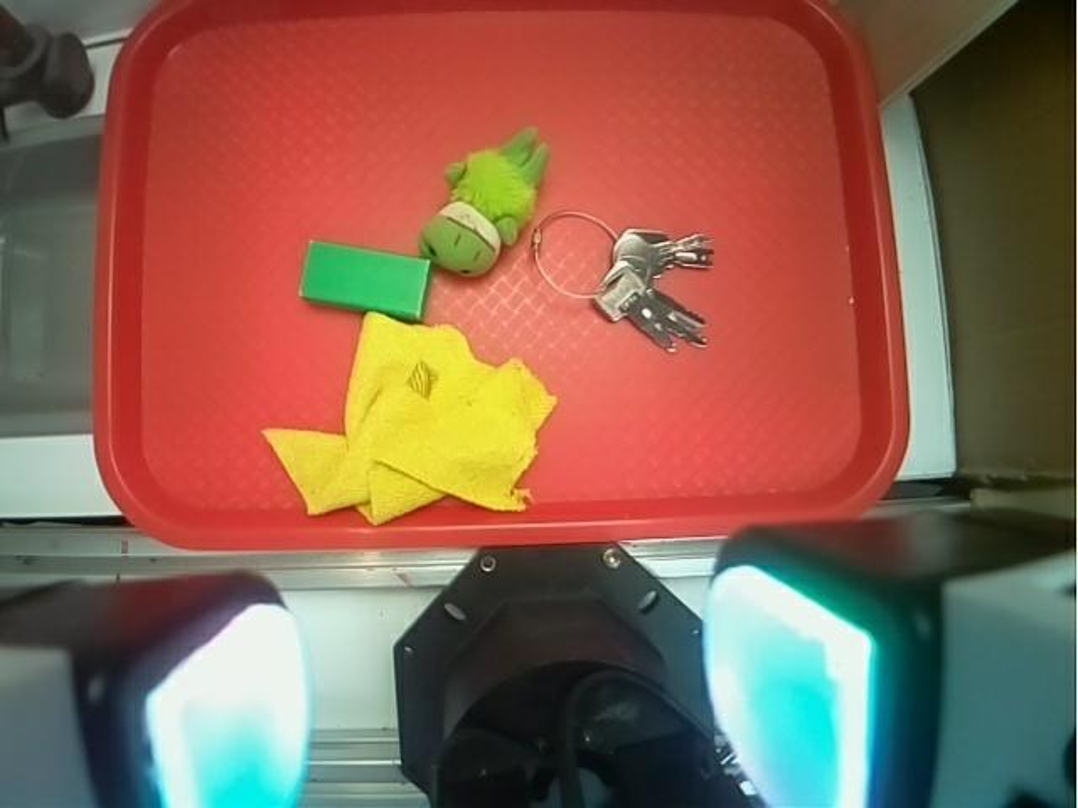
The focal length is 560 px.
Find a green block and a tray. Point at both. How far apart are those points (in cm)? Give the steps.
Green block: pixel (362, 278), depth ≈ 26.5 cm
Tray: pixel (741, 101), depth ≈ 29.0 cm
Difference in the image plane ≈ 22.1 cm
Depth difference = 29.0 − 26.5 = 2.5 cm
Distance = √(difference in the image plane² + depth difference²) = √(22.1² + 2.5²) = 22.2 cm
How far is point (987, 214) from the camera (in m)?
0.26
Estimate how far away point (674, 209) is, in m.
0.29
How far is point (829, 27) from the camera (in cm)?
28.3
